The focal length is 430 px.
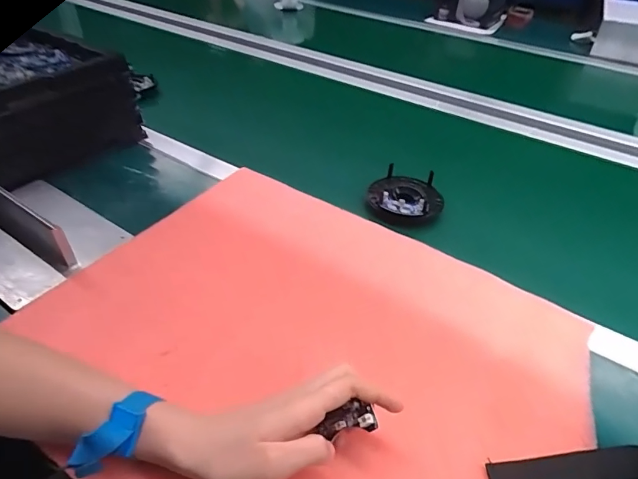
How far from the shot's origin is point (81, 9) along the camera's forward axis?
129.2cm

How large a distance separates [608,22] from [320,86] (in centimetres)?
76.5

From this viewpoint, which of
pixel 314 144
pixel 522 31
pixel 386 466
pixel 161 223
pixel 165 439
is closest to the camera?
pixel 165 439

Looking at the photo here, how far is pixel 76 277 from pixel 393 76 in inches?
31.04

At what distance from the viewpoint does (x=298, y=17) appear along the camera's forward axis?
1339mm

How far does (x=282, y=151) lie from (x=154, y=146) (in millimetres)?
493

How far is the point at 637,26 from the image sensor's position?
106.4 centimetres

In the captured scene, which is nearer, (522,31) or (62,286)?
(62,286)

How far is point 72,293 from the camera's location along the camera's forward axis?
44.1 cm

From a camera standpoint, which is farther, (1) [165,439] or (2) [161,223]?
(2) [161,223]

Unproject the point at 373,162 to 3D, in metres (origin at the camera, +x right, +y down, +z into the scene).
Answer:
(0.140, -0.199, 1.118)

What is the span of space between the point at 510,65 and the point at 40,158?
4.158ft

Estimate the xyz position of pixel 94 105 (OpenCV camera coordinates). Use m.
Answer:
(-0.326, -0.195, 0.631)

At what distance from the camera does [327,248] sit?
51.5 centimetres

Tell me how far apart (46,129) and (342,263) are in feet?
1.449

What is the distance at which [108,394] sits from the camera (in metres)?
0.327

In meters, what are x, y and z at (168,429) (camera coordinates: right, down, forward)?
(-0.102, 0.129, 0.296)

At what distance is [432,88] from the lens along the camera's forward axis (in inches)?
36.83

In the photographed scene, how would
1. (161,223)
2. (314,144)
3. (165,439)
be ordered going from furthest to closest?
(314,144) → (161,223) → (165,439)

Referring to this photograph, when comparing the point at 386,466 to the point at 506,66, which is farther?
the point at 506,66

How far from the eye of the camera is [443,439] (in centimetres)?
34.5

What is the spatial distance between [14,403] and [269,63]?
34.53 inches

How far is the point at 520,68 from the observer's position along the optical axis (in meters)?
1.295
